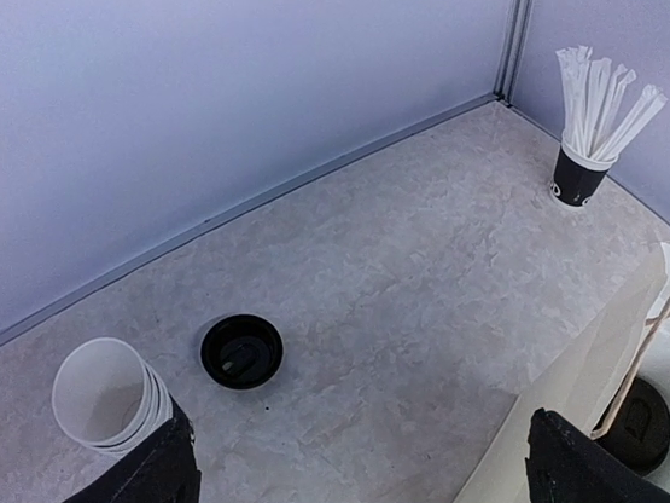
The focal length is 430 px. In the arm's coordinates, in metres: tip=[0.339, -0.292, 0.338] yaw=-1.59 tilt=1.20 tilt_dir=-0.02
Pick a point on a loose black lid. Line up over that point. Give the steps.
Loose black lid: at (240, 351)
Going straight down, the gripper lands: below the picture
Gap right in the picture ≈ -0.128 m
Gap up in the picture ≈ 0.184 m
Picture right, in the arm's axes = (cos(yaw), sin(yaw)) = (cos(-1.59), sin(-1.59)) = (-0.019, -1.000)
Picture up, in the arm's axes = (-sin(yaw), cos(yaw)) = (1.000, -0.019)
Move = gap right · picture right + gap up · picture up = -0.128 · (-0.019, -1.000) + 0.184 · (1.000, -0.019) = (0.186, 0.125) m
New position = tip + move = (0.339, -0.292) + (0.186, 0.125) = (0.525, -0.167) m
Distance to move = √(0.186² + 0.125²) = 0.224 m
Lined up already (within 0.02 m)? 0.224 ≥ 0.02, so no
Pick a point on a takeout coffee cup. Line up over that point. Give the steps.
Takeout coffee cup: at (641, 423)
Going straight down, the gripper lands: below the picture
Gap right in the picture ≈ 0.211 m
Gap up in the picture ≈ 0.033 m
Picture right, in the arm's axes = (cos(yaw), sin(yaw)) = (cos(-1.59), sin(-1.59)) = (-0.019, -1.000)
Picture up, in the arm's axes = (-sin(yaw), cos(yaw)) = (1.000, -0.019)
Move = gap right · picture right + gap up · picture up = 0.211 · (-0.019, -1.000) + 0.033 · (1.000, -0.019) = (0.029, -0.212) m
New position = tip + move = (0.339, -0.292) + (0.029, -0.212) = (0.368, -0.504) m
Distance to move = √(0.029² + (-0.212)²) = 0.214 m
Lined up already (within 0.02 m)? 0.214 ≥ 0.02, so no
